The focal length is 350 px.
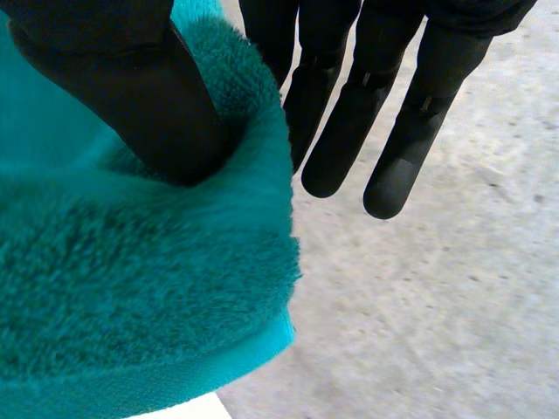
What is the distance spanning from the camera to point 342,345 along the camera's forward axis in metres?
0.545

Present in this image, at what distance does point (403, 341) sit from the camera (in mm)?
521

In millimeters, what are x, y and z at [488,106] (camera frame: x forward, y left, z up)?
(520, -324, 152)

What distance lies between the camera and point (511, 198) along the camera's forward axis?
0.509 m

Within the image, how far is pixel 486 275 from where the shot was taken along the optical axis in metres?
0.502

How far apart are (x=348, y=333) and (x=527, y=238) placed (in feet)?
0.979

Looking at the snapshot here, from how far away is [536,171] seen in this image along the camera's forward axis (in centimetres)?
51.1

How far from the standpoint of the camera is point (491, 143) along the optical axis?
1.697 feet

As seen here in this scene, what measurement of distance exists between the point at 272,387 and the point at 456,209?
16.14 inches

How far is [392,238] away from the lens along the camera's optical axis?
1.773 feet

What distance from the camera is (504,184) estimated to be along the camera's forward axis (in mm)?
519

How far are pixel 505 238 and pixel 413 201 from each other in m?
0.139

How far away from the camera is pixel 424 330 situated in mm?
515

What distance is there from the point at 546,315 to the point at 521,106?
1.002 ft

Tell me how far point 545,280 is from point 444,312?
144 millimetres

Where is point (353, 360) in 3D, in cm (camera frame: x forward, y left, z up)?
(53.8, -12.1, -24.1)

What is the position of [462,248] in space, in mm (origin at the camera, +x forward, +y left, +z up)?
(515, -280, -63)

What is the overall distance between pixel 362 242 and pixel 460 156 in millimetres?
200
